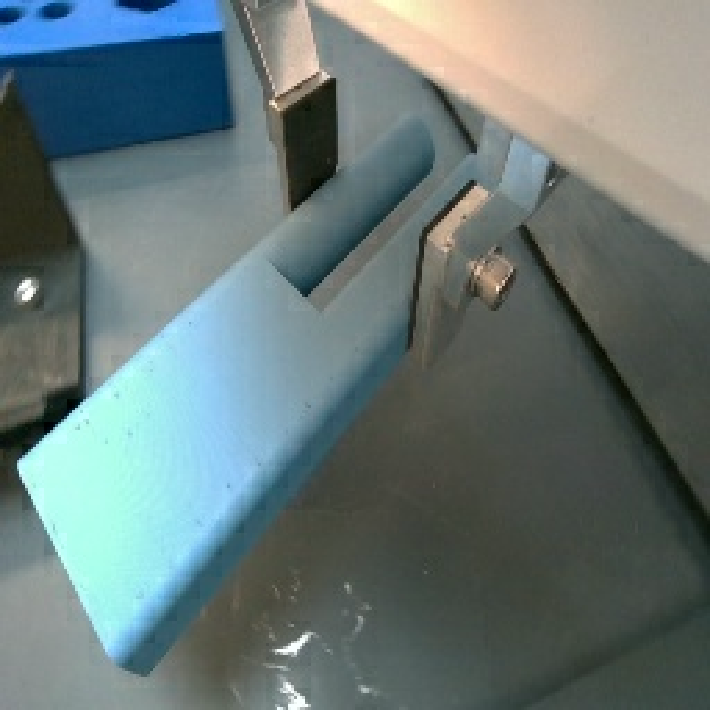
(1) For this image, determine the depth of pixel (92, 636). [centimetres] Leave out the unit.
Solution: 15.7
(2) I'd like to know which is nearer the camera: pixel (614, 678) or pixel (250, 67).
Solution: pixel (614, 678)
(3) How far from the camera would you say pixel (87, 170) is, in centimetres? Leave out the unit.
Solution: 27.1
